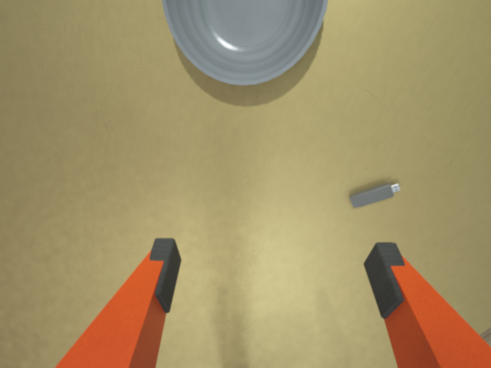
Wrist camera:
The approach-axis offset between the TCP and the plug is 0.122 m.
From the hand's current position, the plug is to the right.
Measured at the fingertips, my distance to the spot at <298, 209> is 0.183 m.
